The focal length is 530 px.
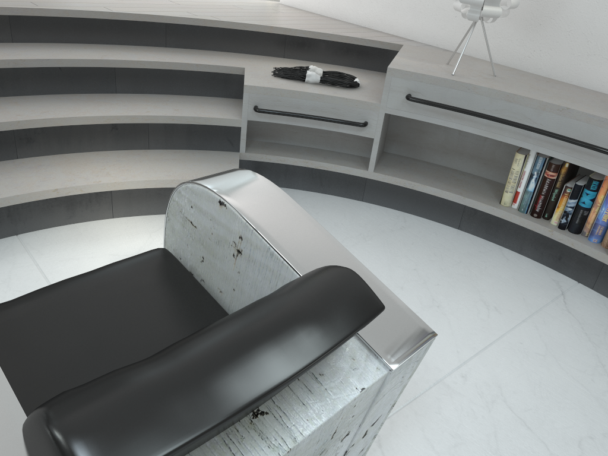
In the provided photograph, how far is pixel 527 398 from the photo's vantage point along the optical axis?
5.35 ft

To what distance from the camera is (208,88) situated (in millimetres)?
2836

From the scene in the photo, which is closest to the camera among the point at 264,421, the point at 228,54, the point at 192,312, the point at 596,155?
the point at 264,421

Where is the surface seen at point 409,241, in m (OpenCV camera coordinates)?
(0.49, 0.13, 2.42)

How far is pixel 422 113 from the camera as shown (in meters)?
2.44

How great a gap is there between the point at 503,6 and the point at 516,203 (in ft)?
2.90

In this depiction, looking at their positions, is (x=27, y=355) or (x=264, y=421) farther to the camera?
(x=27, y=355)

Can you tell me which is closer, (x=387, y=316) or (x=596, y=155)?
(x=387, y=316)

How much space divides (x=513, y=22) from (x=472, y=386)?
193cm

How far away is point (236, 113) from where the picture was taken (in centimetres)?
266

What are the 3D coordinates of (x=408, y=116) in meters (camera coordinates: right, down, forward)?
(0.49, -0.45, 2.47)

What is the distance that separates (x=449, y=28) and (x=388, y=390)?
2517 millimetres

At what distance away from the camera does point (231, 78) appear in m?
2.83

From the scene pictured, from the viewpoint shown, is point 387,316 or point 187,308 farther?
point 187,308

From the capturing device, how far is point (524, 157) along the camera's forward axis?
7.70 ft

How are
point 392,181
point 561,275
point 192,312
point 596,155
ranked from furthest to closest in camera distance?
point 392,181 > point 561,275 > point 596,155 > point 192,312

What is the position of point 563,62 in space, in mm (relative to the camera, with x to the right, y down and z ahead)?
(1266, -729, 2566)

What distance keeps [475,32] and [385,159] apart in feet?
2.83

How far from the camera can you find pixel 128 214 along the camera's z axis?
231 centimetres

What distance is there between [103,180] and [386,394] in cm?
164

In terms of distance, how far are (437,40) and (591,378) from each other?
2049 mm

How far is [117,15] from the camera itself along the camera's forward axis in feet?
9.39

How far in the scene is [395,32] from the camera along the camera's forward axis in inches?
129
